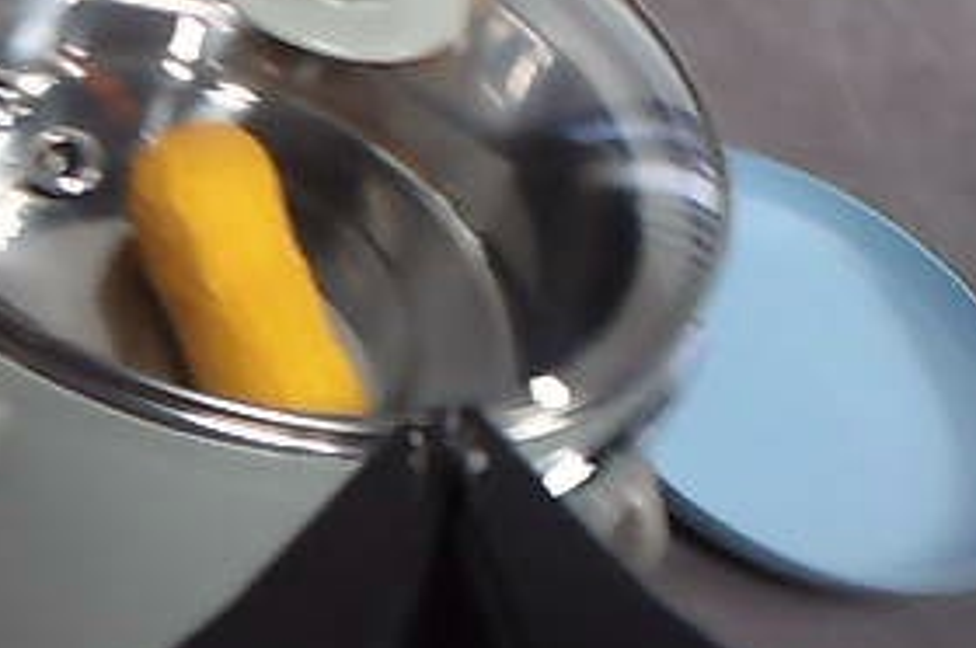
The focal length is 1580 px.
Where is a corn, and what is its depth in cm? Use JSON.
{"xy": [228, 270], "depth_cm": 41.1}
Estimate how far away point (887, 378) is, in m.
0.580
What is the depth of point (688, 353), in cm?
37.7
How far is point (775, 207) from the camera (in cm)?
62.6
